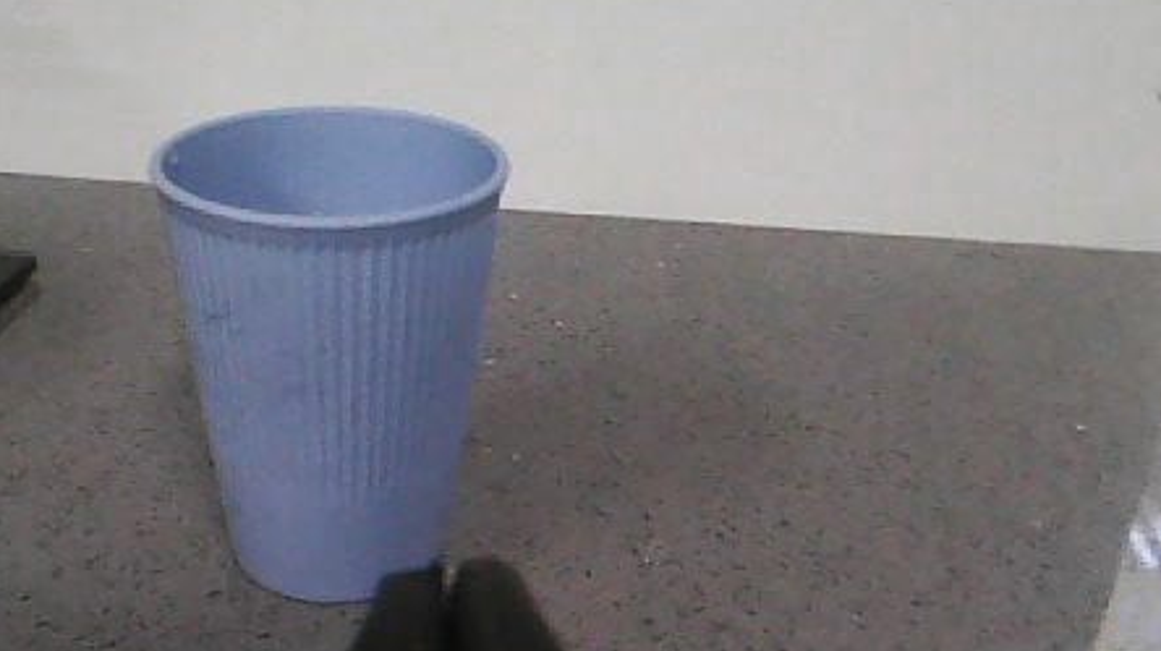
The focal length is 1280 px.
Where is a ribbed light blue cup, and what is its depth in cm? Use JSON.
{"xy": [330, 228], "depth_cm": 25.5}
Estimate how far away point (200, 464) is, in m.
0.374
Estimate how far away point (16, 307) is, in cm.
46.6
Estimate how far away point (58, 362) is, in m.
0.430
